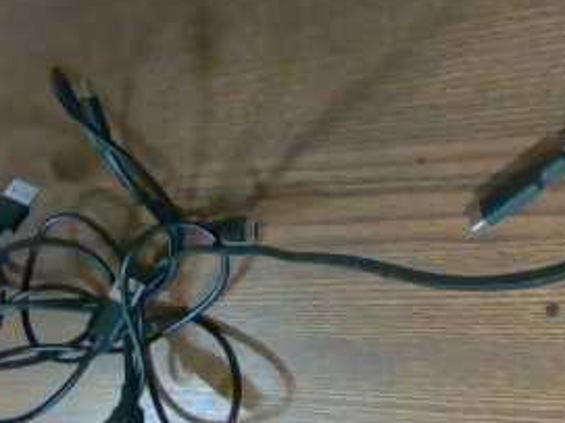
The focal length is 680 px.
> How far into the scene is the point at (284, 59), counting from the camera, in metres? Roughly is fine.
0.28m.
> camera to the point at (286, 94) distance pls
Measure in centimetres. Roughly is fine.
28cm.
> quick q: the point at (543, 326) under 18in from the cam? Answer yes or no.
Yes.
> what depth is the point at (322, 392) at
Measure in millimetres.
289mm.
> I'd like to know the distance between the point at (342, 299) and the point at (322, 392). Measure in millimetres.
45mm.
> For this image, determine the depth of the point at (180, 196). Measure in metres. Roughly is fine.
0.32m.
